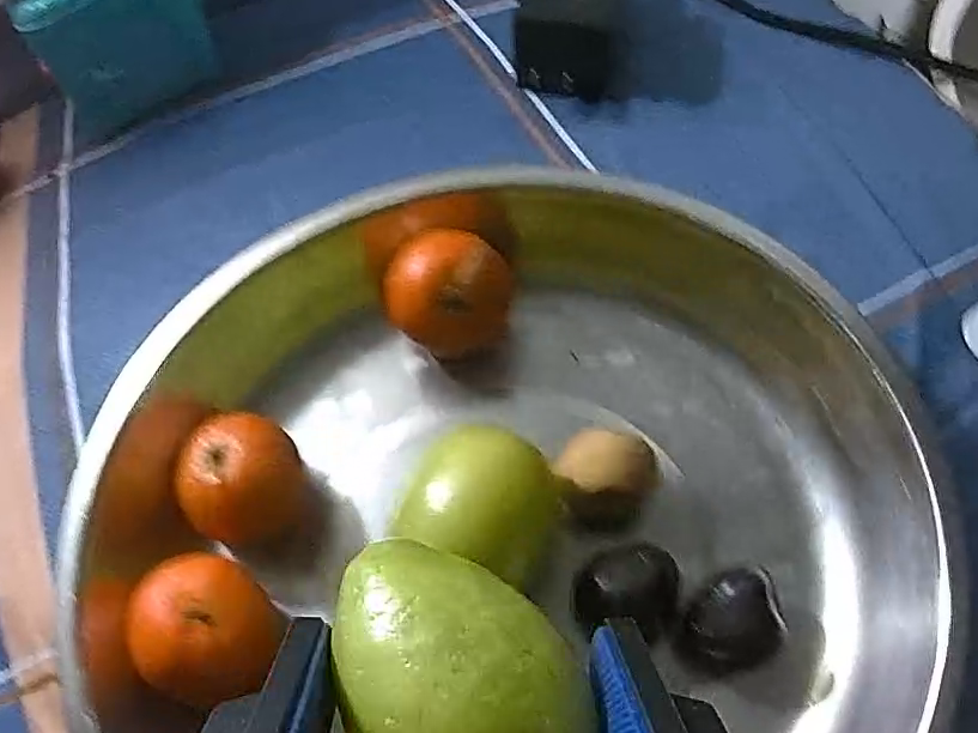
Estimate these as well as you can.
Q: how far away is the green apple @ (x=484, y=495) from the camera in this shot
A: Around 16.5cm.
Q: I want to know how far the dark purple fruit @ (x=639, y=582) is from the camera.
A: Around 17.0cm.
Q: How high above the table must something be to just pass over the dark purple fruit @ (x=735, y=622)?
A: Around 2.0cm.
